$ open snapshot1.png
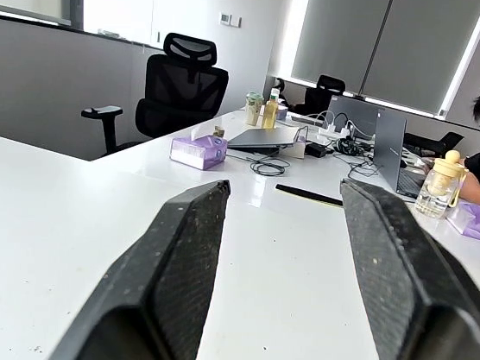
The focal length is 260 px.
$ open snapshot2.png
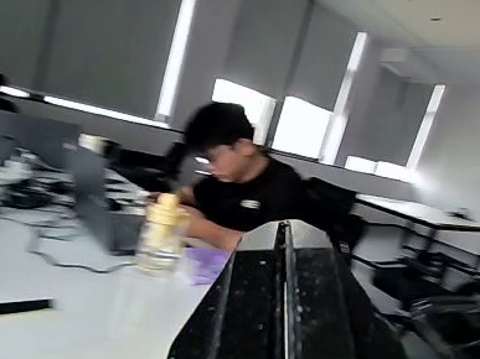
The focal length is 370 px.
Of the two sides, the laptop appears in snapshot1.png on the right.
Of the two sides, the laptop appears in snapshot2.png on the left.
